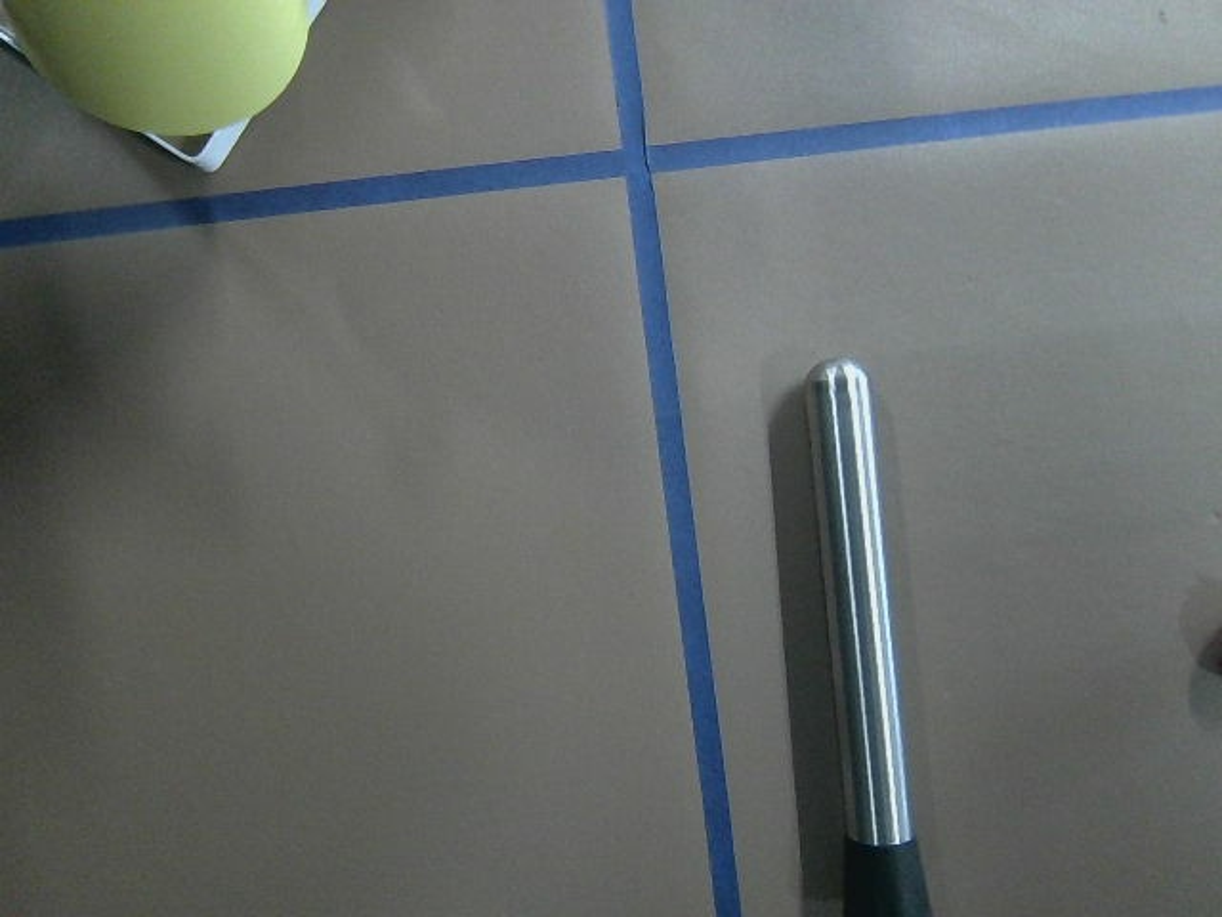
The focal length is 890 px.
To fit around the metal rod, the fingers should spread 22mm.
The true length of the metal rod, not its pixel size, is 174mm.
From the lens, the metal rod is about 316mm away.
